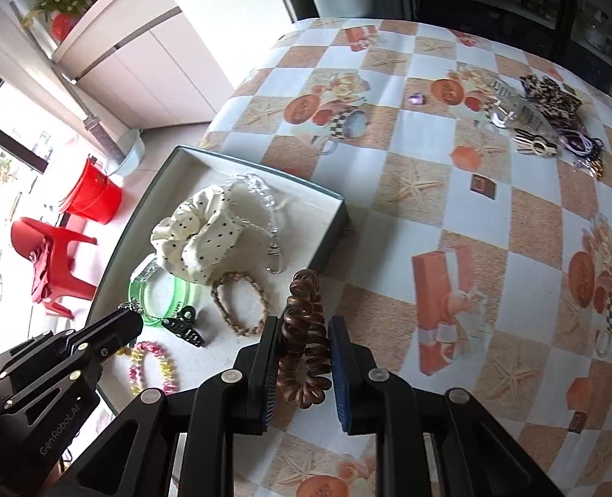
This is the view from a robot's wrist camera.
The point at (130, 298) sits 24.2 centimeters from the camera.
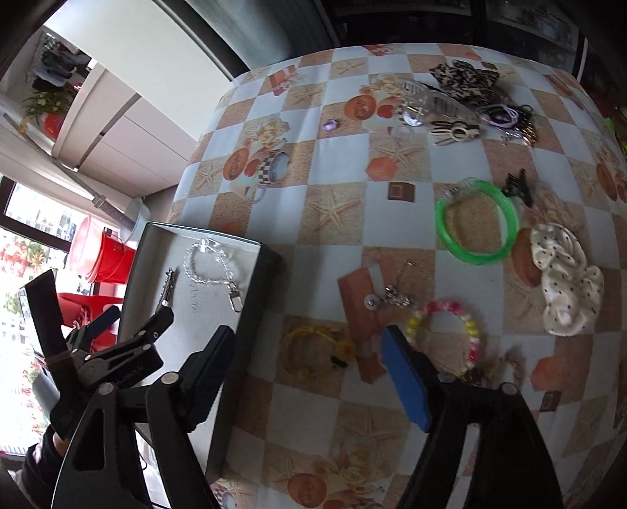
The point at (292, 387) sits 19.7 centimeters from the camera.
